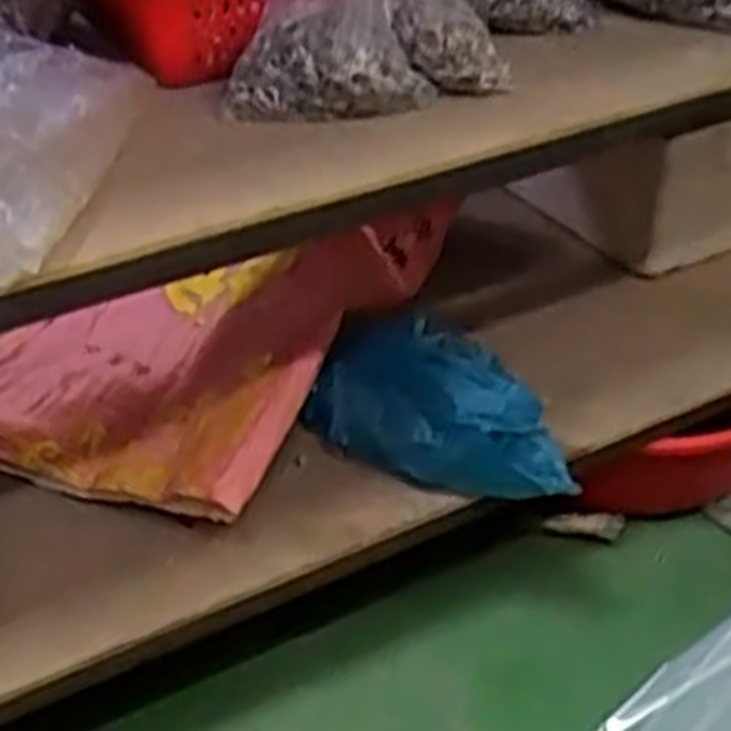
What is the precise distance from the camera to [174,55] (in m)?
1.04

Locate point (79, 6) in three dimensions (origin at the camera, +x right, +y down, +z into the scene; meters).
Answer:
(-0.275, -0.345, 1.085)

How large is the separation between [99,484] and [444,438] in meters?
0.34

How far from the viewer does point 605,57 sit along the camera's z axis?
1062 millimetres

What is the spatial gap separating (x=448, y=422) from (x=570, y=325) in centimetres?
31.3

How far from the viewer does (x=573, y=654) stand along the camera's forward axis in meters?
1.26

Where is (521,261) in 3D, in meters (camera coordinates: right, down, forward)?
(0.206, -0.139, 1.543)

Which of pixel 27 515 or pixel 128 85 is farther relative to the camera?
pixel 27 515

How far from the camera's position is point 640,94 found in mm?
981

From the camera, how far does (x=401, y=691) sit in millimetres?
1245

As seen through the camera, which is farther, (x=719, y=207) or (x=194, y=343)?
(x=719, y=207)

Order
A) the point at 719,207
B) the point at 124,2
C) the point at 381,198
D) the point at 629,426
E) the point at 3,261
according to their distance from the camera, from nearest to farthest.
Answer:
the point at 3,261 → the point at 381,198 → the point at 124,2 → the point at 629,426 → the point at 719,207

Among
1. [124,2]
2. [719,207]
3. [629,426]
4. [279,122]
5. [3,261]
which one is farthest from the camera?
[719,207]

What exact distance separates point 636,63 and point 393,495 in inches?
18.32

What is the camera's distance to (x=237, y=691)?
1.26 metres

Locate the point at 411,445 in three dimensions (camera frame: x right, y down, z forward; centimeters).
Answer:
(4.4, 7.8, 112.6)

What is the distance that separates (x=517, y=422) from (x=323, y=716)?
39.9cm

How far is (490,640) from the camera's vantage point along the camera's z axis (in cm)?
127.9

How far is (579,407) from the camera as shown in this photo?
1.26m

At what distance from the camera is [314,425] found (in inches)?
47.47

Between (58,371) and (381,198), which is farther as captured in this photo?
(58,371)

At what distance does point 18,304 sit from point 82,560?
0.40m

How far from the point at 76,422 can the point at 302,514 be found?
278 millimetres
